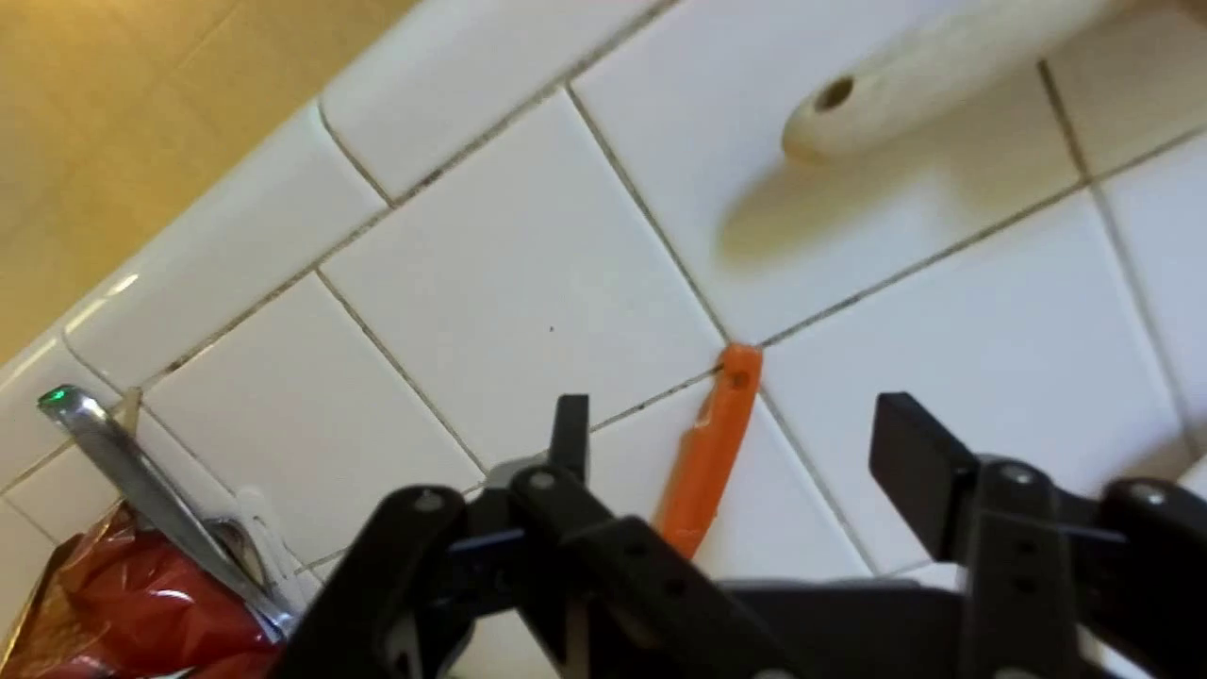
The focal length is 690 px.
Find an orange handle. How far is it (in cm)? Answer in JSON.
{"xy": [710, 456], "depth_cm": 24.7}
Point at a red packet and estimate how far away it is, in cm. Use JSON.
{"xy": [161, 598], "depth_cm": 30.3}
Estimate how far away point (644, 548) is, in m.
0.094
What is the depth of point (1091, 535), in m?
0.112
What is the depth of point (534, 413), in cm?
25.9
